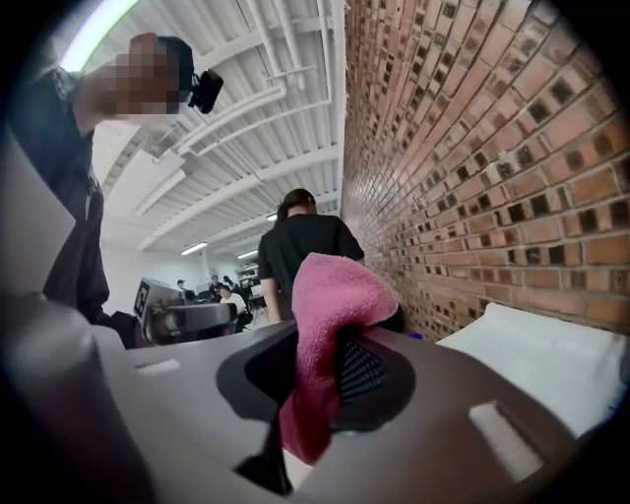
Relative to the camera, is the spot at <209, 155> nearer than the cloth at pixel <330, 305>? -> no
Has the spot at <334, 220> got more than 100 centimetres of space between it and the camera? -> no
